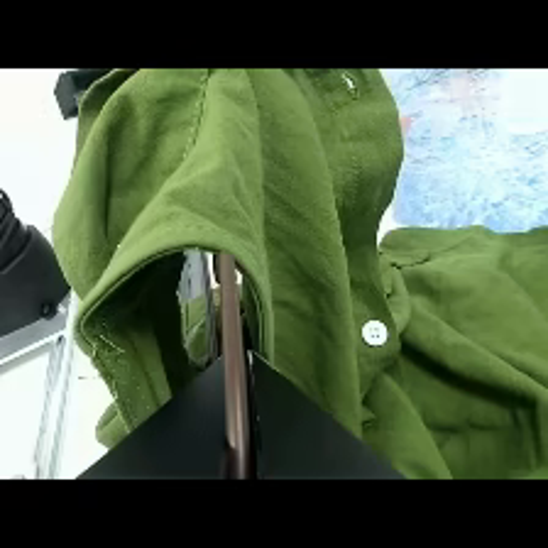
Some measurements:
[request] What's the depth of the surface at (42, 240) in this frame, in cm? Just the number.
[reply] 67.9
[request] How much more distant from the viewpoint is the surface at (500, 240) than the surface at (424, 431), in cm? Just the number.
[reply] 12.8
[request] Say the depth of the surface at (409, 280). Give it in cm. Just the number.
[reply] 46.2
